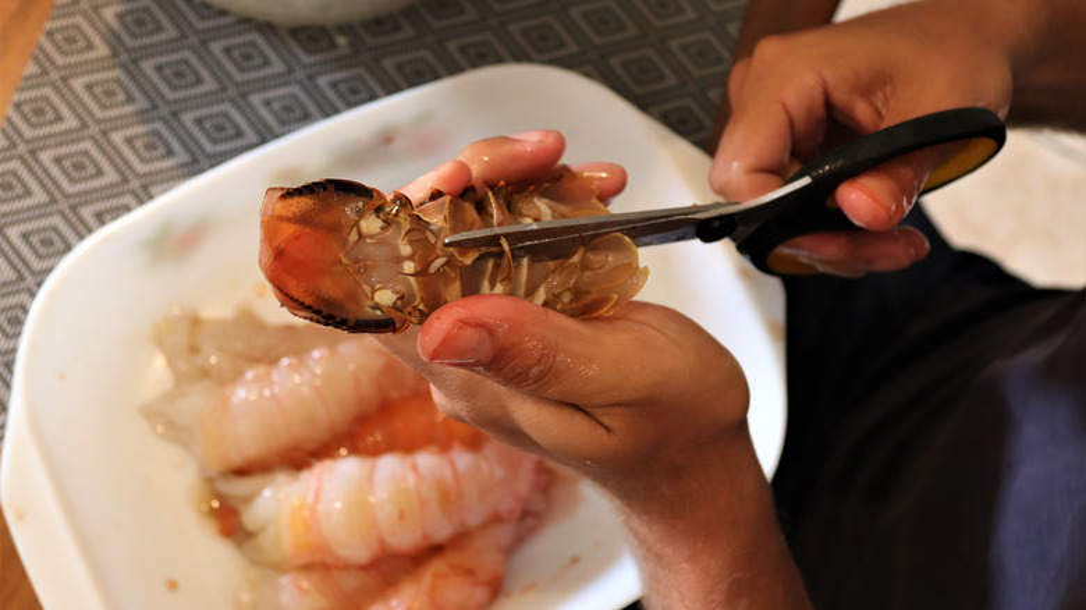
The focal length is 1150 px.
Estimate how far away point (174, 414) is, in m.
0.51
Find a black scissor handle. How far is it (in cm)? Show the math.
Pixel: (861, 160)
Edge pixels: (738, 247), (994, 113)
Apparent size = sqrt((994 - 738)^2 + (247 - 113)^2) = 289 px
Physical size: about 10.0 cm
Depth = focal length * physical size / apparent size = 1150 * 10.0 / 289 = 39.8 cm
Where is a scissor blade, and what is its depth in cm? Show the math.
Pixel: (609, 223)
Edge pixels: (447, 245), (809, 181)
Apparent size = sqrt((809 - 447)^2 + (245 - 181)^2) = 368 px
Physical size: about 11.2 cm
Depth = focal length * physical size / apparent size = 1150 * 11.2 / 368 = 35.0 cm
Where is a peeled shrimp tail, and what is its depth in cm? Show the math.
Pixel: (386, 506)
Edge pixels: (249, 531), (542, 472)
Apparent size = sqrt((542 - 249)^2 + (531 - 472)^2) = 299 px
Physical size: about 13.0 cm
Depth = focal length * physical size / apparent size = 1150 * 13.0 / 299 = 50.0 cm
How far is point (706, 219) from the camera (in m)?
0.38
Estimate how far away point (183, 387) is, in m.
0.51
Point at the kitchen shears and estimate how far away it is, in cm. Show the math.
Pixel: (770, 208)
Edge pixels: (449, 245), (1004, 137)
Apparent size = sqrt((1004 - 449)^2 + (245 - 137)^2) = 565 px
Physical size: about 19.3 cm
Depth = focal length * physical size / apparent size = 1150 * 19.3 / 565 = 39.3 cm
